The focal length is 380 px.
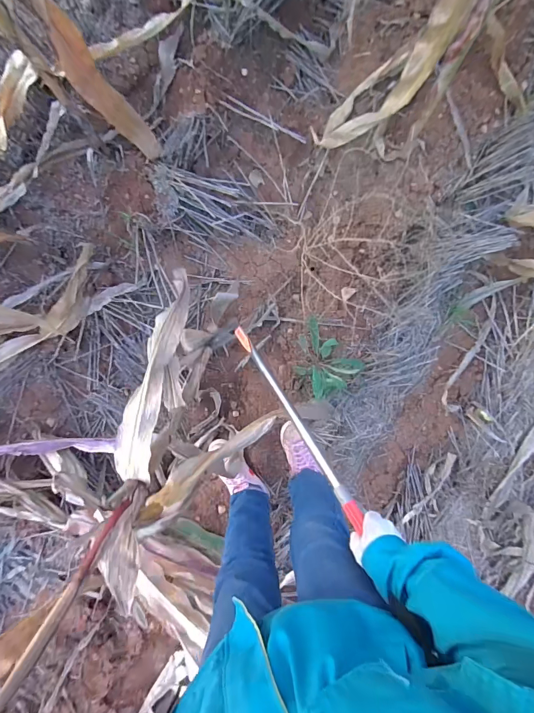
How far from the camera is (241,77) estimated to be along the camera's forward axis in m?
1.122

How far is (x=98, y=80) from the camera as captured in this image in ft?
2.743

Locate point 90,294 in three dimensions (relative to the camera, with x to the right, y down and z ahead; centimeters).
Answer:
(-51.2, -18.1, 108.8)

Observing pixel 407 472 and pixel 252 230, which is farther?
pixel 407 472

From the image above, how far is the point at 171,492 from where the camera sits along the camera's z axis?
74.5cm

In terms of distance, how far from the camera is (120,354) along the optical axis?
113.8cm

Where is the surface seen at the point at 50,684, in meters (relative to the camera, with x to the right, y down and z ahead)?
(-0.683, 1.035, 1.187)

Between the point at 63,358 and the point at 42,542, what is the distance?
23.10 inches

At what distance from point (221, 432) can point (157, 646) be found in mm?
743

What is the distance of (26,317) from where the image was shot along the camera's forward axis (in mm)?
954

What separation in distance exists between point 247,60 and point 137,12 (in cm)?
32.8

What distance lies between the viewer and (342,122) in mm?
1083

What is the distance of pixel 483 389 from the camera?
4.163 ft

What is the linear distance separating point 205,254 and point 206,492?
0.735m

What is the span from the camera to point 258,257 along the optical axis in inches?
45.52

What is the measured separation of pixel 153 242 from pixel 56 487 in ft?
2.402

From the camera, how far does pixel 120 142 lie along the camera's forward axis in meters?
1.096

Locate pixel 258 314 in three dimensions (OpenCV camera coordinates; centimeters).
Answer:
(-2.5, -12.8, 114.7)

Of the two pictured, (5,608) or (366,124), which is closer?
(366,124)

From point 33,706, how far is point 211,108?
1.930 metres
